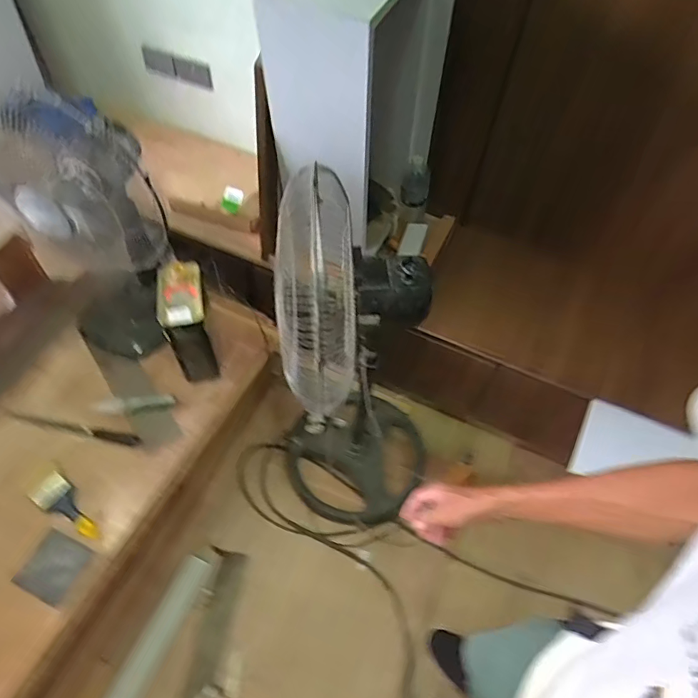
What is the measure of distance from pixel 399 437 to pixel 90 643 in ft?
2.949

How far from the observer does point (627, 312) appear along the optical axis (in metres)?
1.355

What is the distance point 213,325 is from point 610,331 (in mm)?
1116

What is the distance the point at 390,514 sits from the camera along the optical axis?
1.313m

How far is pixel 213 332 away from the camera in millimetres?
1226

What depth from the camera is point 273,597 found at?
1.230 m

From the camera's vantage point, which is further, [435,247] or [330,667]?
[435,247]

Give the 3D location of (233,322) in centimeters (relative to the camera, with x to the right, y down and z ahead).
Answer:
(-29.4, -6.8, 123.1)

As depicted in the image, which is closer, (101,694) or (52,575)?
(52,575)

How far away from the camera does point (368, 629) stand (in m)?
1.209

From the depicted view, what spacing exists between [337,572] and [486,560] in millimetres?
390

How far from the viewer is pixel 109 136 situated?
0.920m

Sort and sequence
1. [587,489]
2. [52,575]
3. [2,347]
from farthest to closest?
[2,347] > [52,575] > [587,489]

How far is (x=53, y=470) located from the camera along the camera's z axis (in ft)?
3.393

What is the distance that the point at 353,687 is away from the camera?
114.8cm

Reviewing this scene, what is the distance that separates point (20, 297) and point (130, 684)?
40.51 inches

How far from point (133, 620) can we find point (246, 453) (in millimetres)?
470

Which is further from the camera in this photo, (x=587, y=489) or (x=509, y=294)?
(x=509, y=294)

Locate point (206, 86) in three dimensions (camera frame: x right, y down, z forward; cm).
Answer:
(-38.8, -71.6, 132.2)

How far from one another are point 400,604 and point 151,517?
2.147 feet

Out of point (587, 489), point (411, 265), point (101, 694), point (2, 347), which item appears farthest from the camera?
point (2, 347)

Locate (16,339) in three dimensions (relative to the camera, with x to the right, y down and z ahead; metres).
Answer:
(-0.829, -0.024, 1.211)

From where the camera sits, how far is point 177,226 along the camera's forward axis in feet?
4.467
